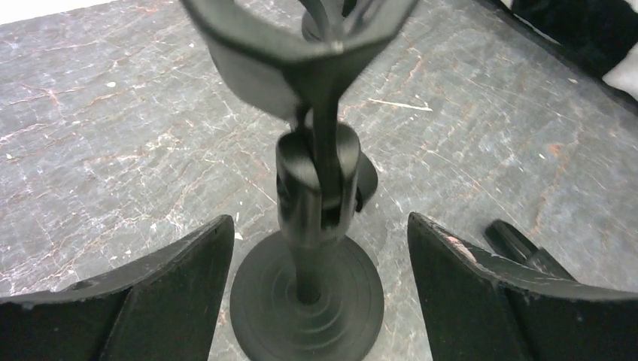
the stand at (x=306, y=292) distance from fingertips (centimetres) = 8.8
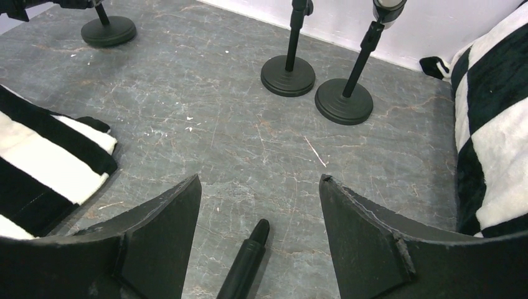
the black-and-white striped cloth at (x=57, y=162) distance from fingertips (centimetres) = 37.8
